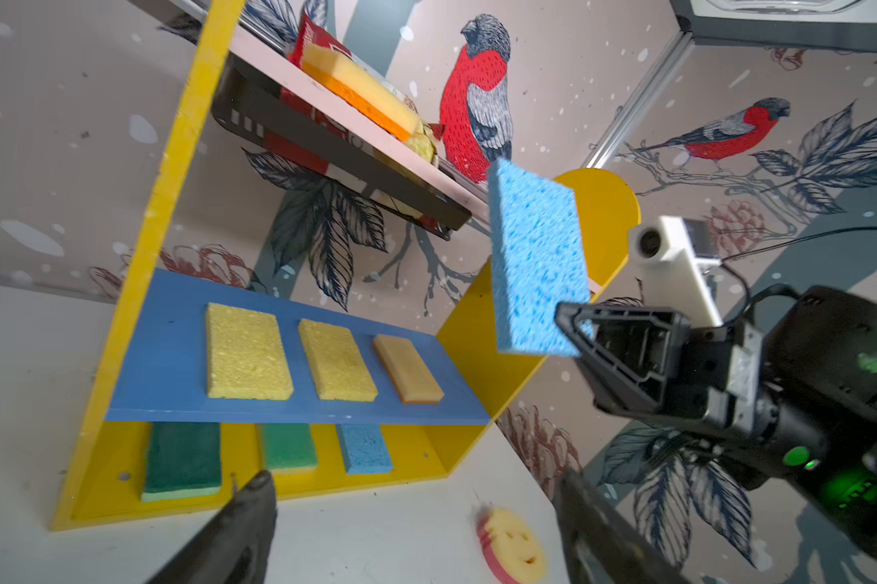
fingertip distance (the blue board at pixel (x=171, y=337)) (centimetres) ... 34.0
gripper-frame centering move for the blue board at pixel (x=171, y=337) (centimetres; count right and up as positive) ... [-24.1, -10.1]
